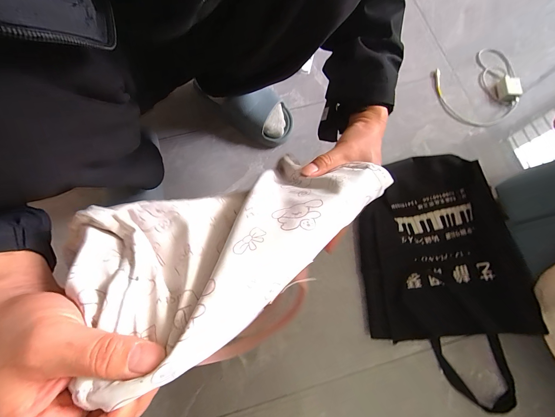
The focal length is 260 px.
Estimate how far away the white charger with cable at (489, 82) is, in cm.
65.8
